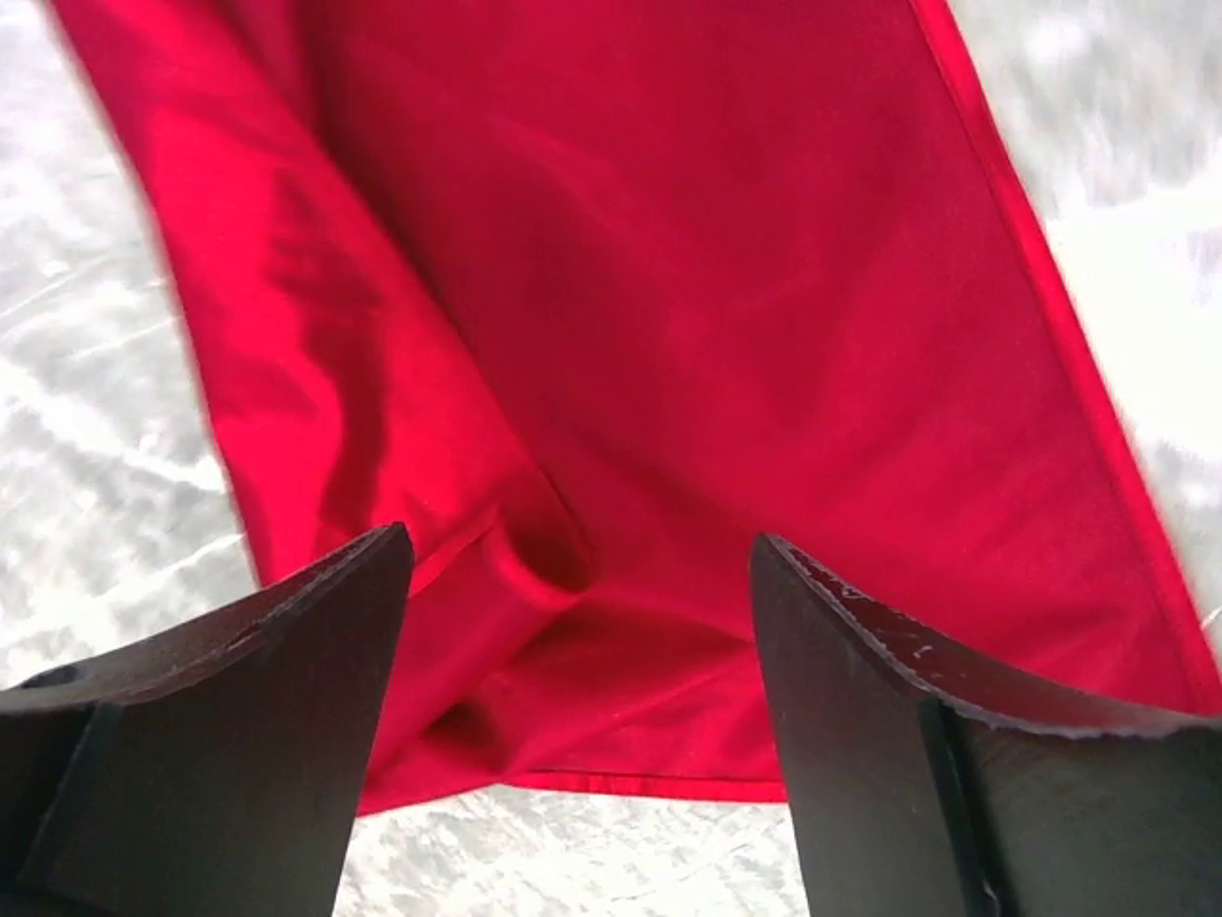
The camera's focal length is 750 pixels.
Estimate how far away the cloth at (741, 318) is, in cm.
25.9
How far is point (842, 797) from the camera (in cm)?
9.3
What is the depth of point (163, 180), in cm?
27.2
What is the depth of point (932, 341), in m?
0.220
